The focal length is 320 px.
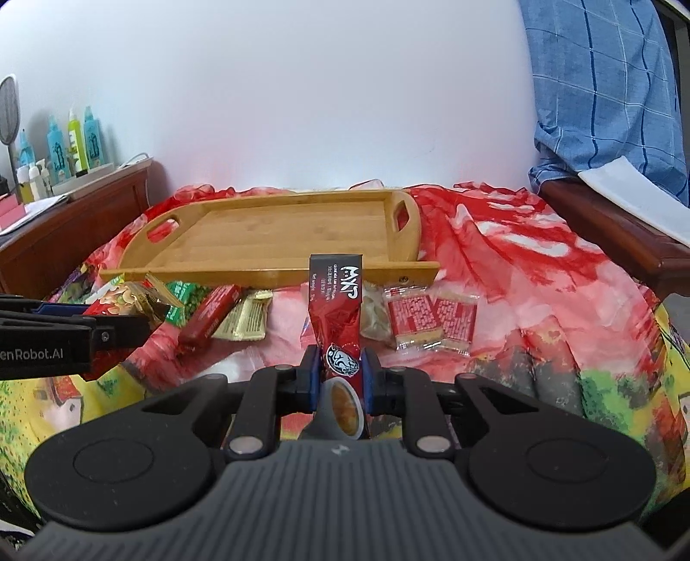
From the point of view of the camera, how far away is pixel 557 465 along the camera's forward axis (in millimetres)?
43

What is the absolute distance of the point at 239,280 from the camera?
0.294 metres

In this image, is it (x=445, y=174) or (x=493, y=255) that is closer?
(x=493, y=255)

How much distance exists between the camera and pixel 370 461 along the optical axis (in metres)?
0.052

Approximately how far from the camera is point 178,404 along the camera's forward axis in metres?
0.073

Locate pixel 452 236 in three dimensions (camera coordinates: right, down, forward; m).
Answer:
(0.133, -0.047, 0.368)

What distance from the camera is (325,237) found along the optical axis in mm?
380

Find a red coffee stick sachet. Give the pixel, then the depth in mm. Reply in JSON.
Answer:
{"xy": [337, 311], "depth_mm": 163}

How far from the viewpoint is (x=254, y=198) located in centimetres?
51.4

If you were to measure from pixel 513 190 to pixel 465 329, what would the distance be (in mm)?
610

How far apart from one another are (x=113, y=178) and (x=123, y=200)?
0.060 m

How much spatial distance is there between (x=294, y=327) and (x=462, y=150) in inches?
23.98

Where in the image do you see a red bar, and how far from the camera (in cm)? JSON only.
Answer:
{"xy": [211, 317], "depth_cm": 24.7}

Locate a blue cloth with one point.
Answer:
(603,86)

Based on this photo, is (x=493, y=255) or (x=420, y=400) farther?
(x=493, y=255)

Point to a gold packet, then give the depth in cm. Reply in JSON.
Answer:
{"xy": [245, 319], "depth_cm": 25.2}

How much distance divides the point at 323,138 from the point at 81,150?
0.634 metres

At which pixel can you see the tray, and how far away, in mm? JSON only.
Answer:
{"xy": [266, 272], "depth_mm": 287}

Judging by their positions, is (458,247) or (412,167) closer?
(458,247)

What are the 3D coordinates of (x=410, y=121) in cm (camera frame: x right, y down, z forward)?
(15.2, -34.2, 64.3)

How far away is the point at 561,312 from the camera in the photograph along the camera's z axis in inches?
9.47

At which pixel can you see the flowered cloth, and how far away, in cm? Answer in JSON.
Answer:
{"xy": [538, 266], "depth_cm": 30.9}

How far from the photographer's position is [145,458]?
45 mm
